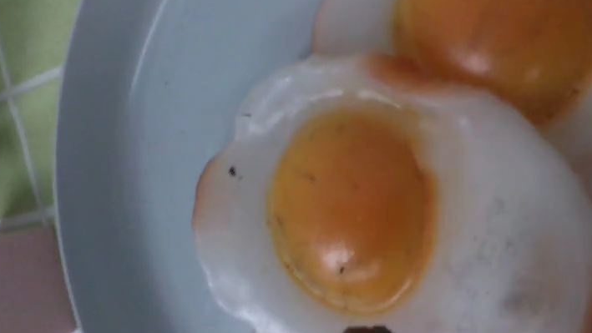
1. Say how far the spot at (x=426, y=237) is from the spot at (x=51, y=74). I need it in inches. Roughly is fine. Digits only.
5
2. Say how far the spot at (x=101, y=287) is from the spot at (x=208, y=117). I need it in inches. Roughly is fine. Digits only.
2
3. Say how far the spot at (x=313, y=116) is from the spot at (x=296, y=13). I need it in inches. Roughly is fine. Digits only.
1
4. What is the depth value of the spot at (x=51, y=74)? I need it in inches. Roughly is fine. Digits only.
9
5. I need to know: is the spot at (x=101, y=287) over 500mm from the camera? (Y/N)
N
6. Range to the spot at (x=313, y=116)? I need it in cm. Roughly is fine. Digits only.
16
